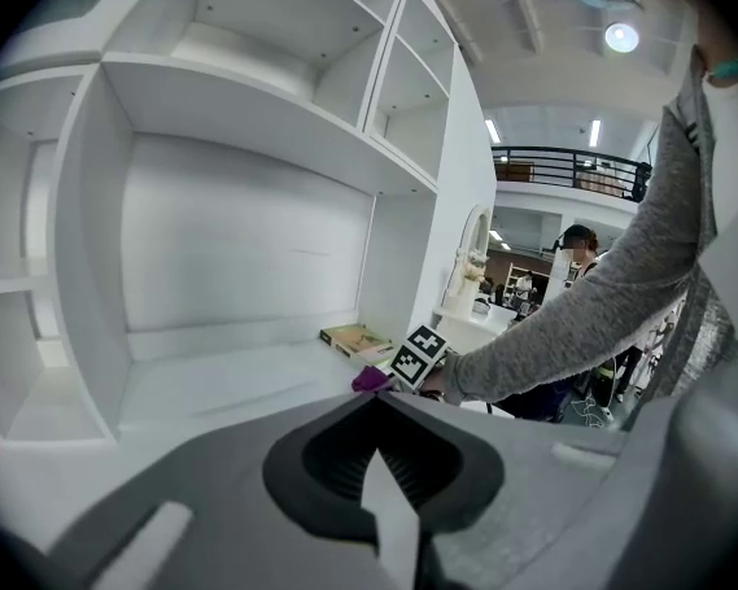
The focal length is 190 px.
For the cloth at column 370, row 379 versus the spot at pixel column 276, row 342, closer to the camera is the cloth at column 370, row 379.
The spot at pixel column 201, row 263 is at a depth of 0.369 metres.
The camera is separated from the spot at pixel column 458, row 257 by 1.315 metres.
